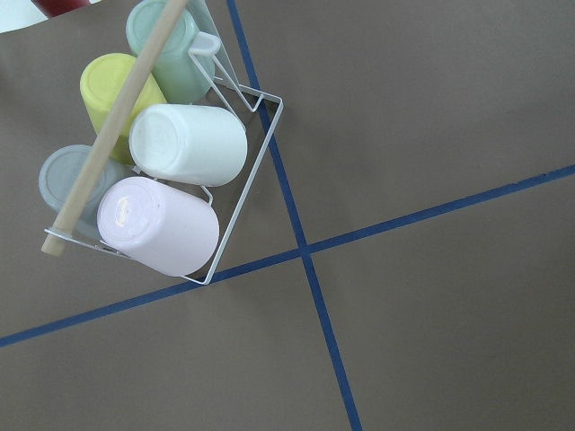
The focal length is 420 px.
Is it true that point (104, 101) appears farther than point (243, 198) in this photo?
No

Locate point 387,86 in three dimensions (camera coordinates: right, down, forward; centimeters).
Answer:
(11.4, -15.1, 47.9)

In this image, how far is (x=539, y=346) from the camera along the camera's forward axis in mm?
405

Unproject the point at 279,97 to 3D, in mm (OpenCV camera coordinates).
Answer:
(-10, -142, 491)

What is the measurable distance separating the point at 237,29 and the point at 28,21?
32.8 cm

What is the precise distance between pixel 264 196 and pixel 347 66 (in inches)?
7.14

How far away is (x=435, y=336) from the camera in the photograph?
41.7 centimetres

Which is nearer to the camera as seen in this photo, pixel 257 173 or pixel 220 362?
pixel 220 362

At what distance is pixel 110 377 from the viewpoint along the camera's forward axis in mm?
442

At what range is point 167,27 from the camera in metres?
0.332

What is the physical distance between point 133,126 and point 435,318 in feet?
1.094

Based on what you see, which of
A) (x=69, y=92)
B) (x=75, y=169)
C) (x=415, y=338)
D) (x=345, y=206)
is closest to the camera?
(x=75, y=169)

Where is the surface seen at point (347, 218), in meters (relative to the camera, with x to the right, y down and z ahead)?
(0.064, 0.001, 0.452)

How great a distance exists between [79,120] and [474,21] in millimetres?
486

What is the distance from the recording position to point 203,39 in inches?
13.24

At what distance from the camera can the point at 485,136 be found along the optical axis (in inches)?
17.88

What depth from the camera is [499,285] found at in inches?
16.56

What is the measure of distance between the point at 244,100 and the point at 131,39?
136 mm

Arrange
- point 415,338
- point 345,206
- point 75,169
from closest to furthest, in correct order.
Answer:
point 75,169
point 415,338
point 345,206

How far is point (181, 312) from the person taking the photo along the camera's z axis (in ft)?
1.472

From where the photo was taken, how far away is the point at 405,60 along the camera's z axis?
1.584ft

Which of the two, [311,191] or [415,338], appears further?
[311,191]

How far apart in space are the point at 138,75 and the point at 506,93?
0.384 meters
